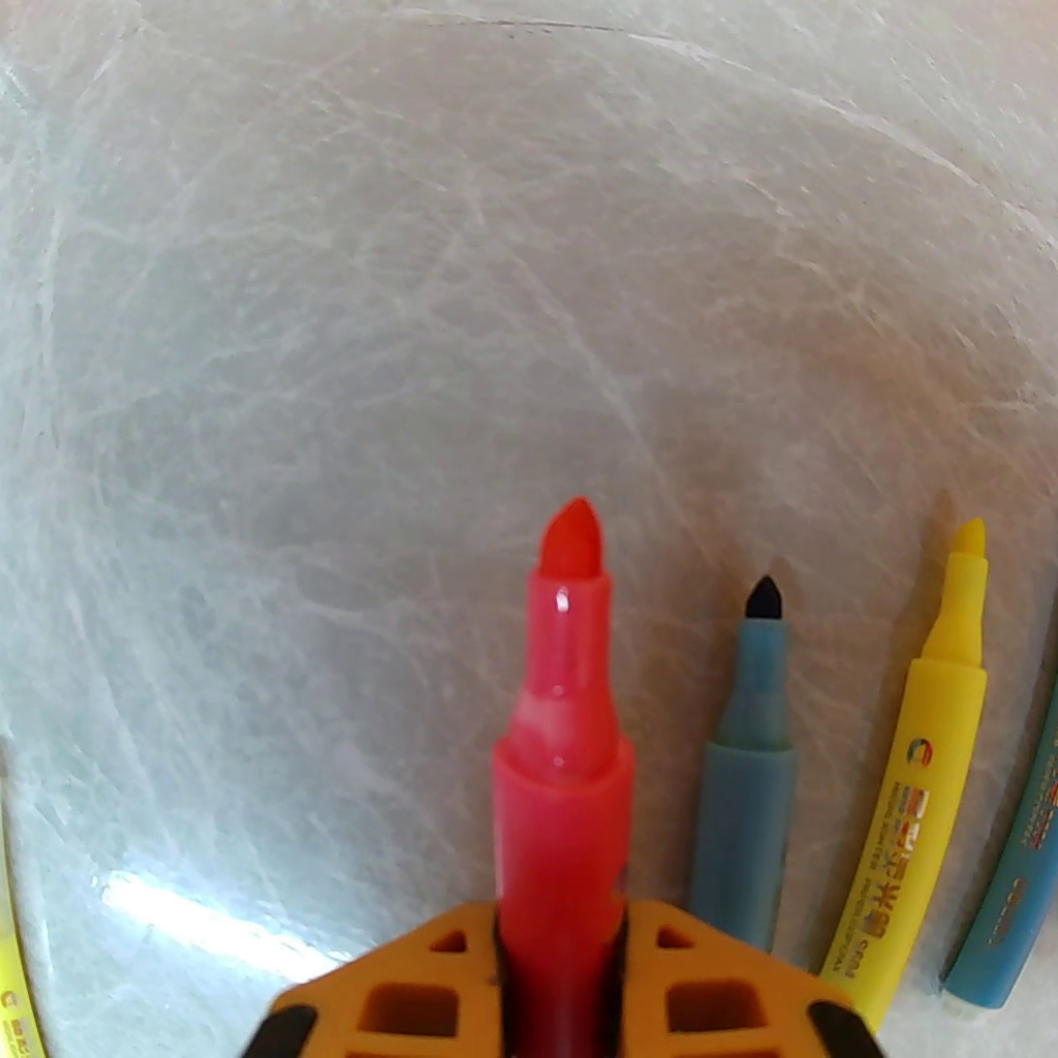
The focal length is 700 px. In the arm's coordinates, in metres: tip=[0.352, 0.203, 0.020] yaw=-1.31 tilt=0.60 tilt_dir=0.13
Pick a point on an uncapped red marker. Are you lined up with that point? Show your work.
Uncapped red marker: pixel (563, 713)
Spot straight below the gripper: (557, 912)
Gap right in the image ≈ -0.002 m
Gap up in the image ≈ 0.032 m
Image right, in the arm's axes = (cos(yaw), sin(yaw)) = (cos(-1.31), sin(-1.31)) = (0.258, -0.966)
Image up, in the arm's axes = (-sin(yaw), cos(yaw)) = (0.966, 0.258)
Move = gap right · image right + gap up · image up = -0.002 · (0.258, -0.966) + 0.032 · (0.966, 0.258) = (0.030, 0.010) m
New position = tip + move = (0.352, 0.203) + (0.030, 0.010) = (0.382, 0.213) m
Length of the move = √(0.030² + 0.010²) = 0.032 m
Lined up (within 0.02 m)? 0.032 ≥ 0.02, so no
